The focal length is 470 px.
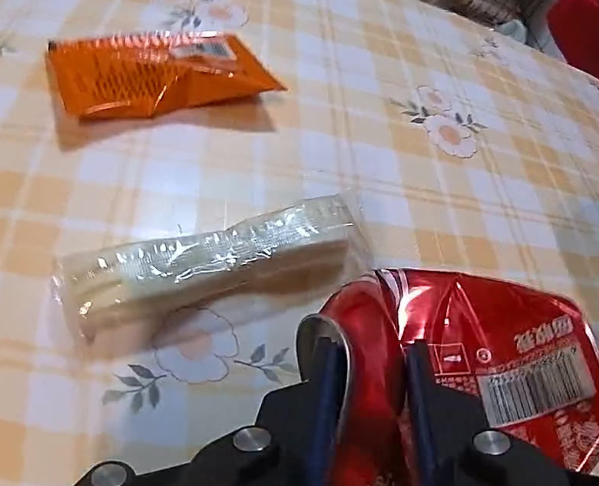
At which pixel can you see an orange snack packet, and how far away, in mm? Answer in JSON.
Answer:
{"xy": [154, 84], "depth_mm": 217}

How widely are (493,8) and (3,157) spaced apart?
4.507ft

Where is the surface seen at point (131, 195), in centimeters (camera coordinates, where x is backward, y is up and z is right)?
(-19.1, 1.9, -7.1)

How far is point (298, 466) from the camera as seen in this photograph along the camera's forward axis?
77mm

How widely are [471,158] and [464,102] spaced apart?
0.207 feet

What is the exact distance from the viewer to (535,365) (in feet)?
0.39

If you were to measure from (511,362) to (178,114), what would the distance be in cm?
18.7

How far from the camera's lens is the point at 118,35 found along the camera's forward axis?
248mm

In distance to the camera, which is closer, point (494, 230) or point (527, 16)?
point (494, 230)

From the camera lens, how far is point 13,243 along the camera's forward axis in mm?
162

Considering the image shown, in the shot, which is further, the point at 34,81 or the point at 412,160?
the point at 412,160

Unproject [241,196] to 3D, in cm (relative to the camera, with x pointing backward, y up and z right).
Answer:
(-20.8, 2.0, -2.6)

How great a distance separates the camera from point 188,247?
172 millimetres

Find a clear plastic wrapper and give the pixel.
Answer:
[208,261]

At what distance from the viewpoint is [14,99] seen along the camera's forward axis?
199 mm

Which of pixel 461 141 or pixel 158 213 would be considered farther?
pixel 461 141

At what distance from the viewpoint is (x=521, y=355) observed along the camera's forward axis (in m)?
0.12

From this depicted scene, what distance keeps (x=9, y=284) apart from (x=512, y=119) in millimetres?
343

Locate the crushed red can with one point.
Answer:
(473, 380)

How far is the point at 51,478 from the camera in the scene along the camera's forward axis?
0.12 meters
